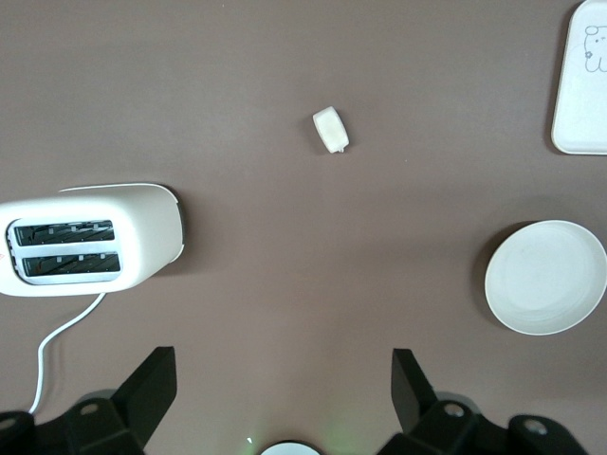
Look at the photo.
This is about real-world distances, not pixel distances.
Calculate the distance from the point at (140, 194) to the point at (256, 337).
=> It comes to 31.3 cm.
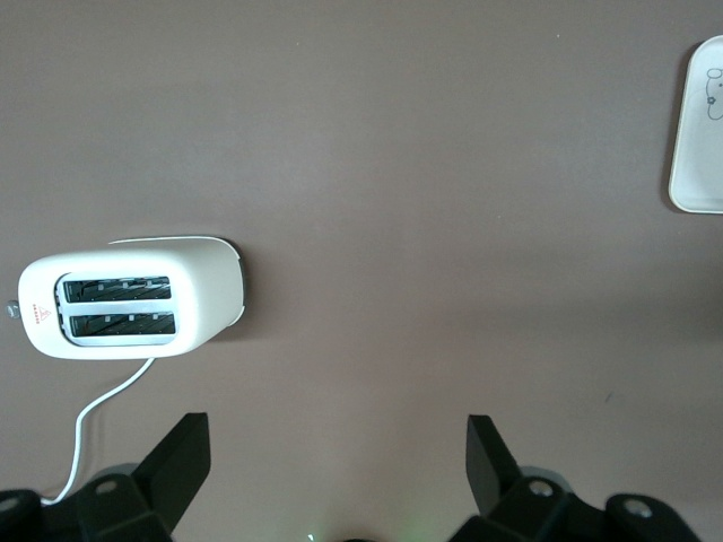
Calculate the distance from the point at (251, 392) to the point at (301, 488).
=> It comes to 17.8 cm.
